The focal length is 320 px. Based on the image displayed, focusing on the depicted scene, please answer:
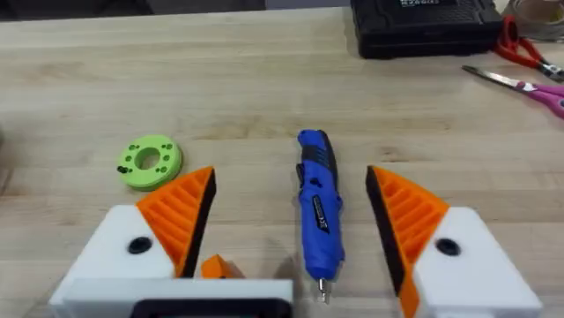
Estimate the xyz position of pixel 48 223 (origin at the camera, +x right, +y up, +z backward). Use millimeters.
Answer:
(-333, -97, -451)

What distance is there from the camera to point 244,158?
0.485m

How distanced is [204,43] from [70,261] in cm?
42.4

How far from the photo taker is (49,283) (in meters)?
0.410

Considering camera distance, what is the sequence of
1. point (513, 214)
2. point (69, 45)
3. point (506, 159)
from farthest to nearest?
point (69, 45) > point (506, 159) > point (513, 214)

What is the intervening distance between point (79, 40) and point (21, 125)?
0.212 metres

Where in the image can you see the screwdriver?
(317, 208)

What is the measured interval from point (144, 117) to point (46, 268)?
0.253m

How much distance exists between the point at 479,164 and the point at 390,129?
131 mm

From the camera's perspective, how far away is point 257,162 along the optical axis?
18.91 inches

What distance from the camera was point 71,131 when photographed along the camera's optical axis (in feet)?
1.743

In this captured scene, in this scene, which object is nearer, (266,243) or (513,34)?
(266,243)

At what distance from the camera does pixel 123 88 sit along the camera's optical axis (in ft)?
1.880

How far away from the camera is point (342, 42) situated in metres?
0.597

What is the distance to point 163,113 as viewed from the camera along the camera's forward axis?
0.539 meters

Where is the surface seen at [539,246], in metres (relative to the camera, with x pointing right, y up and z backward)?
(0.313, -0.113, -0.396)

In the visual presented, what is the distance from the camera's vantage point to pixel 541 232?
40.4 centimetres

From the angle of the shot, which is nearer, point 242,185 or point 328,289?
point 328,289
